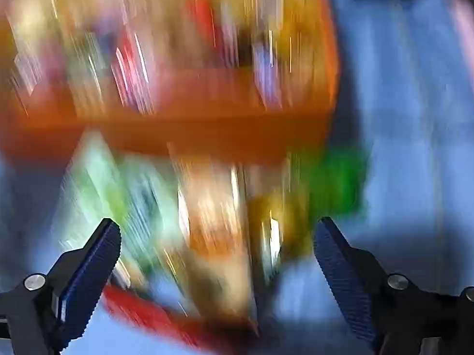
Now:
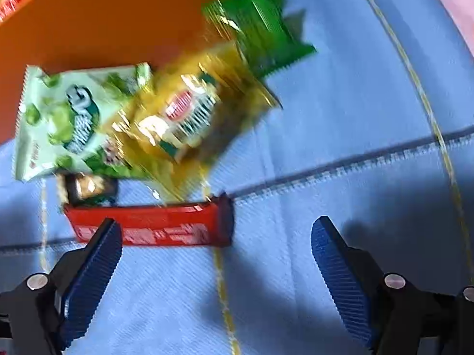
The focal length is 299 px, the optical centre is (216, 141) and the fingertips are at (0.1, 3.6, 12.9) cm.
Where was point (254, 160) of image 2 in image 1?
[285, 301]
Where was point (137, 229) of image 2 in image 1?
[163, 321]
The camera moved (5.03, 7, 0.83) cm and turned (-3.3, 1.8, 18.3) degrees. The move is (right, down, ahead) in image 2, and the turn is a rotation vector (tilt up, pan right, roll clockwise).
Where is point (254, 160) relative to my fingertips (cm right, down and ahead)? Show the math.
Same point in image 1: (285, 301)
Lens distortion: too large to triangulate
Depth by eye: about 18.6 cm
Right of the camera = (x - centre x) * depth / focal length = (254 - 216) * 18.6 / 299 = 2.4 cm
Down from the camera = (y - centre y) * depth / focal length = (160 - 141) * 18.6 / 299 = 1.2 cm
Offset = (right, down, depth) - fingertips = (2.4, 1.2, 18.6) - (0.1, 3.6, 12.9) = (2.3, -2.4, 5.7) cm
Between the fingers? no
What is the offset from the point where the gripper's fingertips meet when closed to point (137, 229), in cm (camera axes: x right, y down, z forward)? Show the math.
Same point in image 1: (163, 321)
Lens distortion: too large to triangulate
Depth by eye: about 17.5 cm
Right of the camera: about -4.9 cm
Down from the camera: about 5.5 cm
Offset = (right, down, depth) - fingertips = (-4.9, 5.5, 17.5) - (0.1, 3.6, 12.9) = (-5.0, 1.9, 4.6) cm
Between the fingers? no
